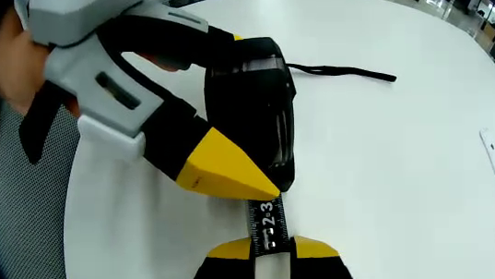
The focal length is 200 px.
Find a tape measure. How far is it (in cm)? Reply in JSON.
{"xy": [268, 231], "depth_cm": 11.1}
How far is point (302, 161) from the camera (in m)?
0.151
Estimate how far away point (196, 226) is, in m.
0.128
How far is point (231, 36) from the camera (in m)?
0.136
